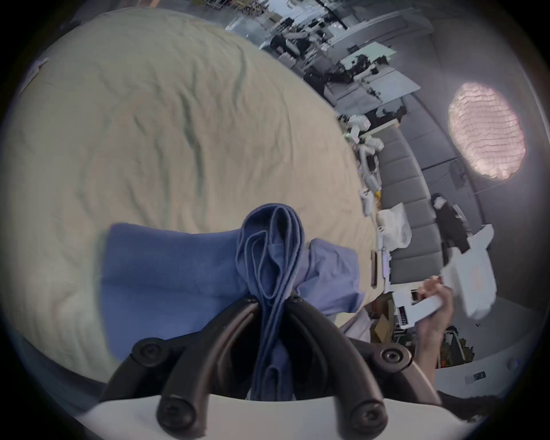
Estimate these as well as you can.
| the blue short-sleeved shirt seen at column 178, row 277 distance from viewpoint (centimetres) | 14.1 |
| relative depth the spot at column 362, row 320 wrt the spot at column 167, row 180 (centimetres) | 26.1 |
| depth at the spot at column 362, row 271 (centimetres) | 48.8 |
